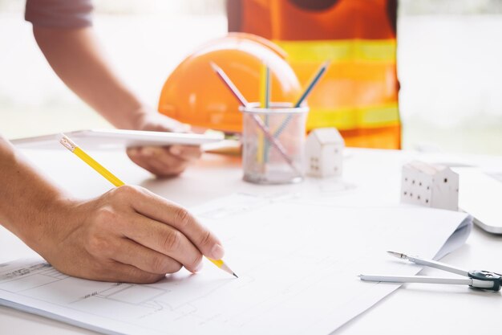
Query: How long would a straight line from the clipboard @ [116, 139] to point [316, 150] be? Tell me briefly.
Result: Roughly 11.0 in.
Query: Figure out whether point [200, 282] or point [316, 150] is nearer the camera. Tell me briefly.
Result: It's point [200, 282].
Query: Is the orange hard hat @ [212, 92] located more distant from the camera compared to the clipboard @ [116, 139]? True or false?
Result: true
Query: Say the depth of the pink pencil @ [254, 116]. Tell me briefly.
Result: 44.7 in, roughly.
